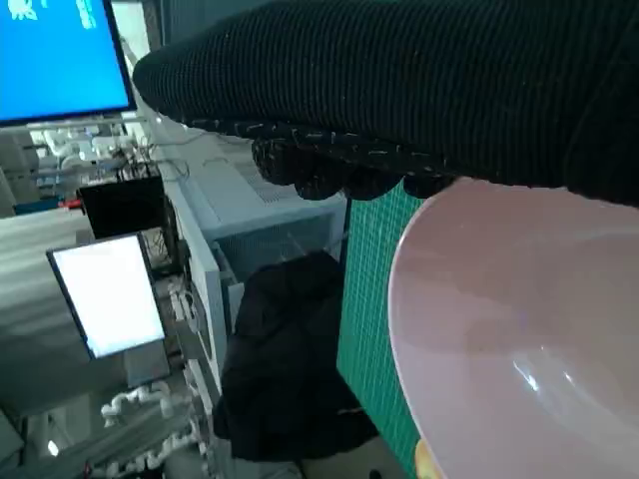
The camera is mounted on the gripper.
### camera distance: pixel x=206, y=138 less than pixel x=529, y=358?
No

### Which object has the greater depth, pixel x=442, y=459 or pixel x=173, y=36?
Pixel x=173, y=36

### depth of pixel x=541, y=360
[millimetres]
Around 271 millimeters

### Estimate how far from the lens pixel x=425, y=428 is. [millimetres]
Around 250 millimeters

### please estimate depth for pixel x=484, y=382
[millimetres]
Around 273 millimeters

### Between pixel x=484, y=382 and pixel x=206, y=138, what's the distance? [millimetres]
Around 2587 millimeters

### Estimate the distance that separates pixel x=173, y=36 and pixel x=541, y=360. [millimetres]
Around 757 millimeters

